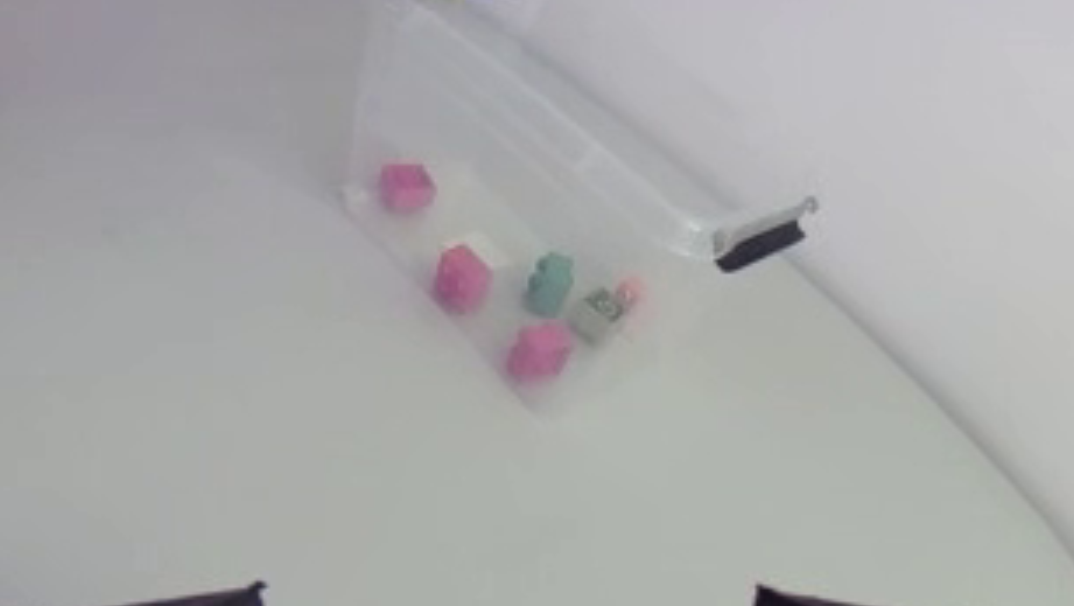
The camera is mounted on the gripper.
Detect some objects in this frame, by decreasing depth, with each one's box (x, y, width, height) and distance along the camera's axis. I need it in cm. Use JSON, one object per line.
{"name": "pink block", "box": [434, 245, 59, 70], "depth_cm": 48.8}
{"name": "pink block", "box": [378, 161, 59, 53], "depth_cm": 48.8}
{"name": "pink block", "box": [507, 322, 67, 60], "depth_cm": 46.1}
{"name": "teal block", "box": [525, 252, 49, 67], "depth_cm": 43.4}

